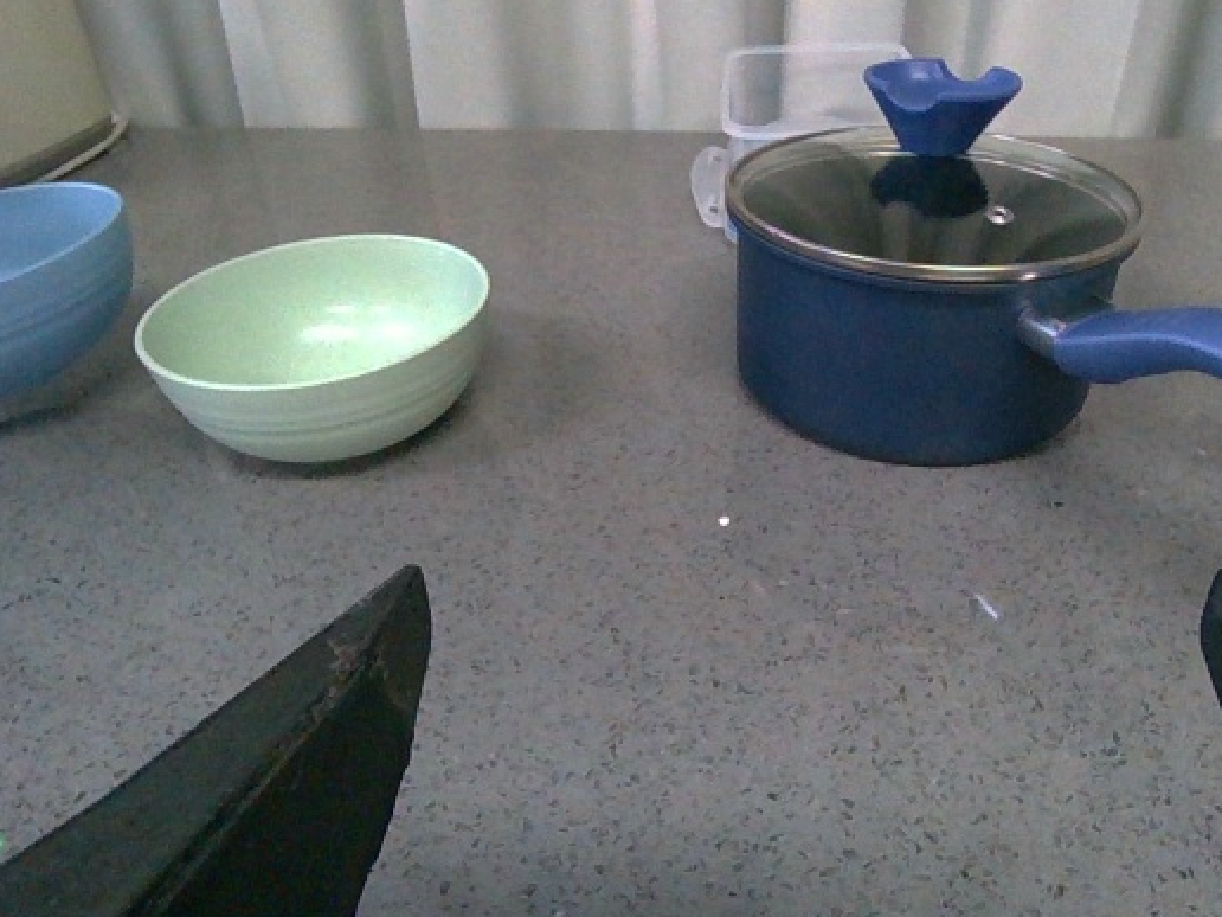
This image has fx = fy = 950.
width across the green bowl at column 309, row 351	5.0 in
